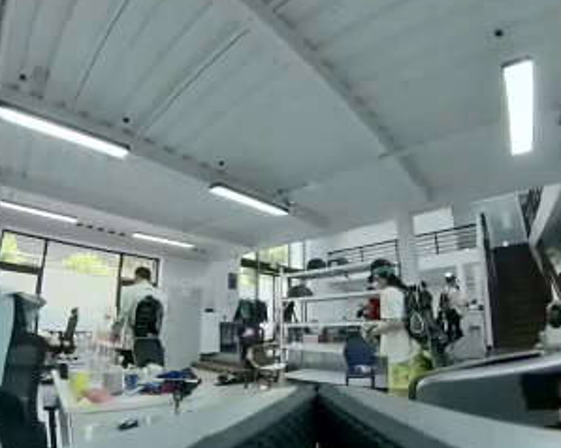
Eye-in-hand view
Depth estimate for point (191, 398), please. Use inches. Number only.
42.4
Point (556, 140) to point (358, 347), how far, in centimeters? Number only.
351.9
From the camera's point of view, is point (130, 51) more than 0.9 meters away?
Yes
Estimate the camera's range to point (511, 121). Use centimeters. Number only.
174.2
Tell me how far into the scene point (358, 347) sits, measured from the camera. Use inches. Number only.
127.2
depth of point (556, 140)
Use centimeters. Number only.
238.7
